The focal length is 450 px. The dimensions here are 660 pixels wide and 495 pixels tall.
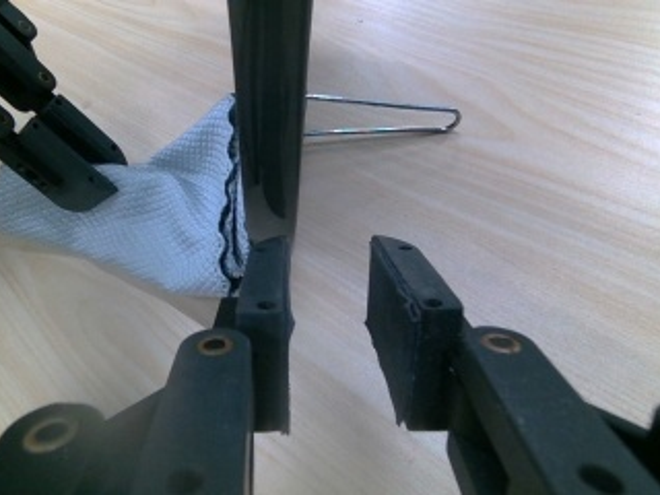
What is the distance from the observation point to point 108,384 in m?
0.160

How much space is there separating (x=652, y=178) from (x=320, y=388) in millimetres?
154

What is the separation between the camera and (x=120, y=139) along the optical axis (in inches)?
8.81

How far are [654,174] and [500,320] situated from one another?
0.092 metres

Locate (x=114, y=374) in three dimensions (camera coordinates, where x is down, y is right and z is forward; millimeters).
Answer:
(48, -81, 162)

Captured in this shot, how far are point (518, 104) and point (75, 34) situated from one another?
0.885 feet

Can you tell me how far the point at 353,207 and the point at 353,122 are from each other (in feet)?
0.162

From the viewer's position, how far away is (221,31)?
262 mm

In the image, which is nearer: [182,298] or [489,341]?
[489,341]

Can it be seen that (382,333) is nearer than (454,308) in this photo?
No

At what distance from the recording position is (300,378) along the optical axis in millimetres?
157

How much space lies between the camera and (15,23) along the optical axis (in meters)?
0.160

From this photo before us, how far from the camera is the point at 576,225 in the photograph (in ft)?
0.589

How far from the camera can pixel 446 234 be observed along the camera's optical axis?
0.597ft

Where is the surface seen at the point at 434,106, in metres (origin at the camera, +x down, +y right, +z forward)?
(-0.067, 0.049, 0.216)

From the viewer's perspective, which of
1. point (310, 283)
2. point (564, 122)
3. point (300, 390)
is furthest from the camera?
point (564, 122)

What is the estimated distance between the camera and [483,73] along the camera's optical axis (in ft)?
0.739
